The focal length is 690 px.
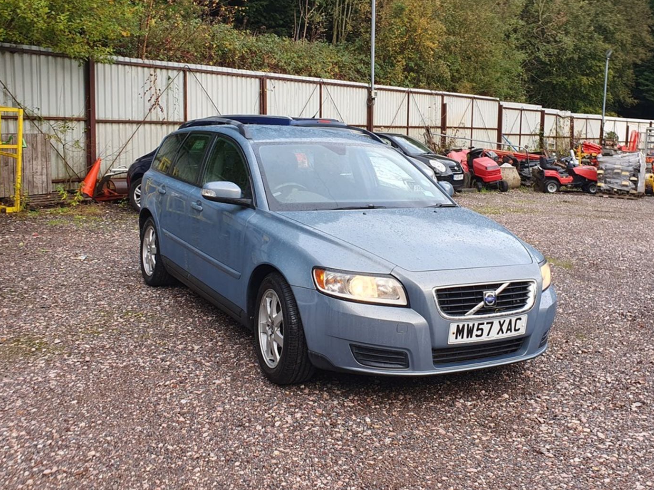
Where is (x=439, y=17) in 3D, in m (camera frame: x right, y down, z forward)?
(4.78, -9.68, 28.77)

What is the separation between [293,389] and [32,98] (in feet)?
32.3

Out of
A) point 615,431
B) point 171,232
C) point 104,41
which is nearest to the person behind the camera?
point 615,431

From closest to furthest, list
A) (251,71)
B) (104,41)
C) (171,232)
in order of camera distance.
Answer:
(171,232)
(104,41)
(251,71)

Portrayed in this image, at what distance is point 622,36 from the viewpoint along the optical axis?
152 ft

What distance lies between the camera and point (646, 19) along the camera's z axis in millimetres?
49746

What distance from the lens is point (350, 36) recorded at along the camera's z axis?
29.2 metres

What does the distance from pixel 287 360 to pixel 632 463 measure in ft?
6.12

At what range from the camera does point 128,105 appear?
1346 cm

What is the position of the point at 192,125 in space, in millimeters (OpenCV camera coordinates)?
(-1277, -1139, 6527)

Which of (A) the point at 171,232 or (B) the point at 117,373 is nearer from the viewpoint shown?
(B) the point at 117,373

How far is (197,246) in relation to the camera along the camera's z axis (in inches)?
209

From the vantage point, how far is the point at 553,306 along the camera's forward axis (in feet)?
13.8

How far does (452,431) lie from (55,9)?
1017 cm

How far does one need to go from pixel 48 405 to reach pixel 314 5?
2723 centimetres

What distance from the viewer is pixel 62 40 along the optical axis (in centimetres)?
1130

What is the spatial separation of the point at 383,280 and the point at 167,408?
1.41 m

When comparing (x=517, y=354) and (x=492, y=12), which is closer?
(x=517, y=354)

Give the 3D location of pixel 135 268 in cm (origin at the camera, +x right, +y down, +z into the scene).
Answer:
(-206, 26, 747)

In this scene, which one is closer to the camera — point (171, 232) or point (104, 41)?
point (171, 232)

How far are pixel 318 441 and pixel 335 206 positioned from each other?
1.68 metres

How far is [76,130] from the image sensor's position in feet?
41.6

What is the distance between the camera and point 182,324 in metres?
5.47
